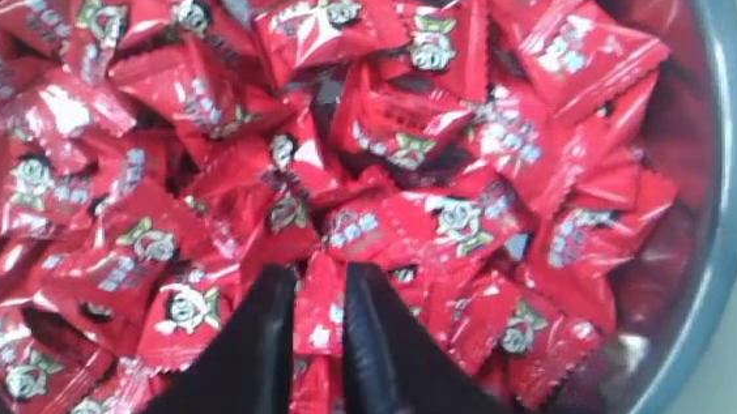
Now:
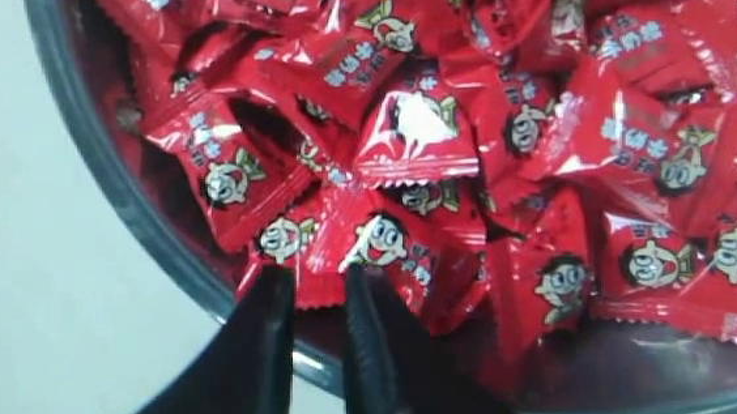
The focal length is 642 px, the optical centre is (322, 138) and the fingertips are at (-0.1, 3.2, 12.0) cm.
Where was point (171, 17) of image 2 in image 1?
out of view
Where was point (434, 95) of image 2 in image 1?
[200, 288]
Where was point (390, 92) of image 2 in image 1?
[163, 286]
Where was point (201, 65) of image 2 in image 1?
[2, 270]
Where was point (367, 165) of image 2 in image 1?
[150, 351]
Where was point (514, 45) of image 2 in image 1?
[246, 254]
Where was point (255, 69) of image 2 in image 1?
[40, 281]
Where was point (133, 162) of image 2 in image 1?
out of view
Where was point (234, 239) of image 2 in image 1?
out of view
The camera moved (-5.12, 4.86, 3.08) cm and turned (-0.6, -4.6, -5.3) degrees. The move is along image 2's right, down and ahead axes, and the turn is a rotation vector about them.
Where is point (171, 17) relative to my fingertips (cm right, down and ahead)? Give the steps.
Match in image 1: out of view, so can't triangulate
Estimated depth ≈ 16.7 cm
Right of the camera = (x - centre x) × depth / focal length = (171 - 322) × 16.7 / 642 = -3.9 cm
Down from the camera = (y - centre y) × depth / focal length = (17 - 138) × 16.7 / 642 = -3.1 cm
From the fingertips = (right, down, depth) - fingertips = (-3.9, -3.1, 16.7) - (-0.1, 3.2, 12.0) = (-3.8, -6.3, 4.7) cm
Between the fingers? no
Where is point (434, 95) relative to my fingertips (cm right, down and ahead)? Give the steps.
Match in image 1: (200, 288)
Lens distortion: small
With the camera's turn undone = (200, 288) rotated by (0.6, 4.6, 5.3) degrees = (240, 270)
Disparity in x = 240 - 434 = -194 px
Pixels from centre = 240 - 322 = -82 px
Depth = (focal length × move right - pixels from centre × move ahead) / disparity = (642 × (-5.12) - (-82) × 3.08) / (-194) = (-3287.04 - (-252.56)) / (-194) = -3034.48 / (-194) = 15.6 cm
Right of the camera = (x - centre x) × depth / focal length = (434 - 322) × 15.6 / 642 = 2.7 cm
Down from the camera = (y - centre y) × depth / focal length = (95 - 138) × 15.6 / 642 = -1.0 cm
From the fingertips = (right, down, depth) - fingertips = (2.7, -1.0, 15.6) - (-0.1, 3.2, 12.0) = (2.8, -4.2, 3.6) cm
Between the fingers? no
